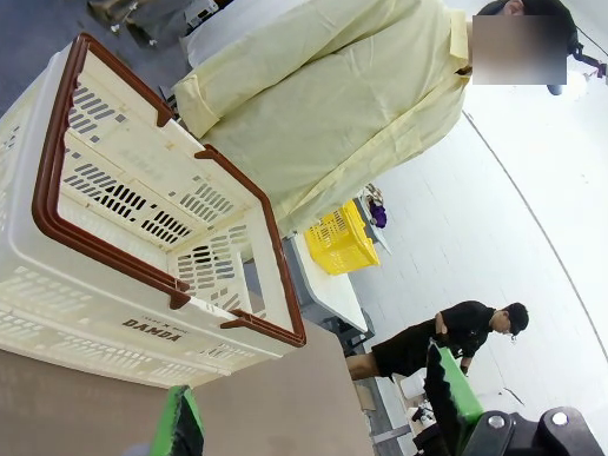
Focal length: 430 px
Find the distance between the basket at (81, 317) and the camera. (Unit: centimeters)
34.2
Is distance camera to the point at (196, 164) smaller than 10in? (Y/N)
N
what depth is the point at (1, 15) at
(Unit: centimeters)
171.2
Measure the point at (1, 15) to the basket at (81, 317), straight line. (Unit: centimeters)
235.5
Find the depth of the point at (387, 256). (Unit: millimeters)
4746
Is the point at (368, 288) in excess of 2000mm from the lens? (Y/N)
Y
